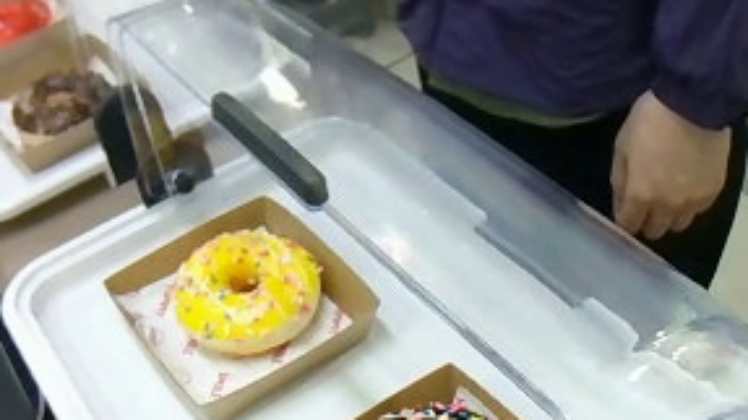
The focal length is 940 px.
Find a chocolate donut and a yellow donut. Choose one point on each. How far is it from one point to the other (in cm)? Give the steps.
Chocolate donut: pixel (58, 100), depth ≈ 77.0 cm
Yellow donut: pixel (251, 288), depth ≈ 60.3 cm
Gap in the image plane ≈ 26.6 cm
Depth gap = 77.0 - 60.3 = 16.7 cm
Straight-line distance = √(gap in the image plane² + depth gap²) = √(26.6² + 16.7²) = 31.4 cm
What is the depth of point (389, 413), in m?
0.512
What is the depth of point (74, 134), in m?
0.744
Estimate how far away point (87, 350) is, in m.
0.592
